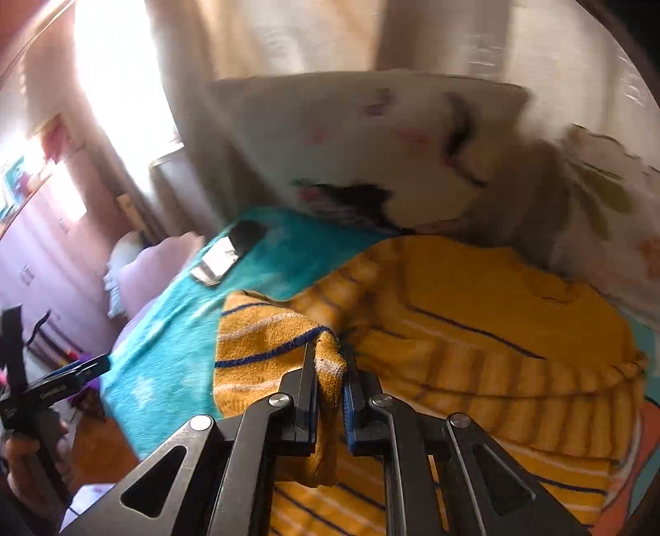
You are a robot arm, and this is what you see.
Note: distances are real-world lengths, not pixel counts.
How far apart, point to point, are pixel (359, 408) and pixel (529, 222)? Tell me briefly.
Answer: Pixel (359, 408) and pixel (529, 222) are 14.2 in apart.
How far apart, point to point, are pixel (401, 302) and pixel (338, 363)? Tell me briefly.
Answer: Pixel (401, 302) and pixel (338, 363) are 7.5 in apart.
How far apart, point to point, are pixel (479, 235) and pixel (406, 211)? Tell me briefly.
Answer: Pixel (479, 235) and pixel (406, 211) are 5.5 in apart.
